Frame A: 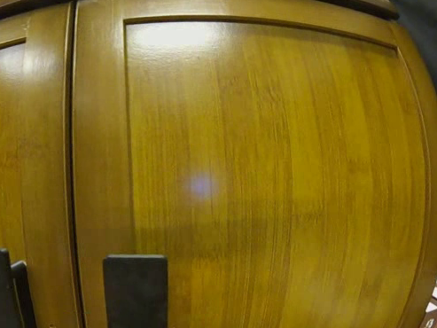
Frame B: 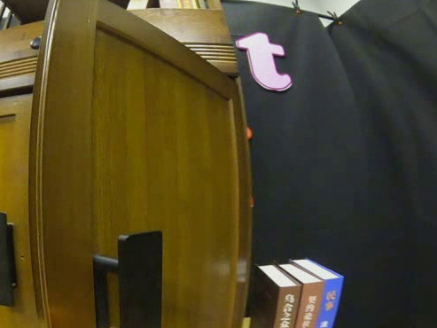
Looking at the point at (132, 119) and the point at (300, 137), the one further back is the point at (300, 137).
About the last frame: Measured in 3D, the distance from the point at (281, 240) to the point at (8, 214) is 84 cm.
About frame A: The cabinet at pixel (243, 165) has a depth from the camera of 18 cm.
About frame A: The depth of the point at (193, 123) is 17 cm.
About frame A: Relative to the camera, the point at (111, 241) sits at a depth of 15 cm.
